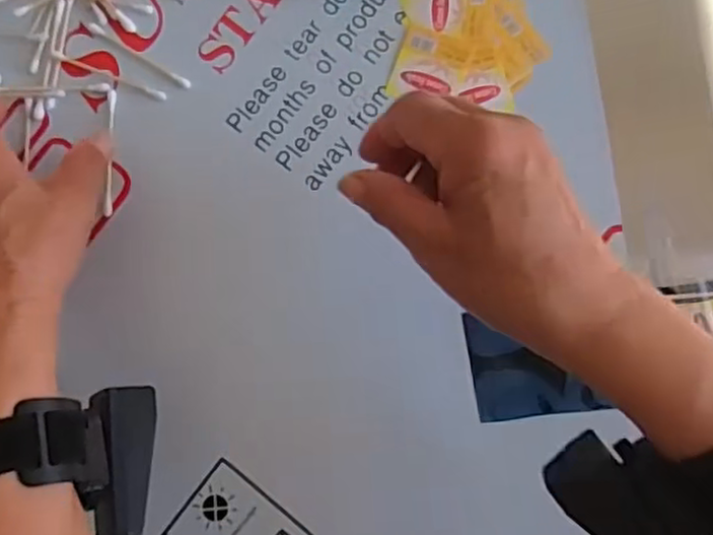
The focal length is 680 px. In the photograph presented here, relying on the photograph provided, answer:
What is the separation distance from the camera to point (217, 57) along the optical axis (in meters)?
0.389

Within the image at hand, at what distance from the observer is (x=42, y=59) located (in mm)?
389

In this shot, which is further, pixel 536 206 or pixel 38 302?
pixel 38 302

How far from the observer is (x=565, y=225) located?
25.7 cm

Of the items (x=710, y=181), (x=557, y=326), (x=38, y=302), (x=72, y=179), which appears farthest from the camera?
(x=710, y=181)

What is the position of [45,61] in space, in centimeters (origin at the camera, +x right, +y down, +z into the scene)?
(-18.6, -12.3, 38.9)

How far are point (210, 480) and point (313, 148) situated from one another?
0.194 meters

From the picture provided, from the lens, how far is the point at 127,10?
387mm

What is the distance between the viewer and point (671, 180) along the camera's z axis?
378mm

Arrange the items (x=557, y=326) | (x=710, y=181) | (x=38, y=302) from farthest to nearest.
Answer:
1. (x=710, y=181)
2. (x=38, y=302)
3. (x=557, y=326)

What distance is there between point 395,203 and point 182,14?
7.94 inches

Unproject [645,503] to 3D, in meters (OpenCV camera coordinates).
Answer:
(0.108, 0.088, 0.271)

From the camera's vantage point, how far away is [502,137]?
0.843 ft

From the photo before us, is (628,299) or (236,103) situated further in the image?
(236,103)

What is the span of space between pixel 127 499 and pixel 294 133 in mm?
210

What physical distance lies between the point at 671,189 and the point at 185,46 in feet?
0.927

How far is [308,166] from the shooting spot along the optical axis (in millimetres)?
386

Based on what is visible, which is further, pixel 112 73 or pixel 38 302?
pixel 112 73

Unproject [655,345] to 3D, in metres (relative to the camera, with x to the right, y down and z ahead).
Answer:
(0.101, 0.026, 0.243)

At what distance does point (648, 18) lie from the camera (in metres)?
0.377

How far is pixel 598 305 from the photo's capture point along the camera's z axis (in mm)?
251

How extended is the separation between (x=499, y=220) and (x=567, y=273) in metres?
0.031

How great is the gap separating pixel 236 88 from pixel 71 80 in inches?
3.88
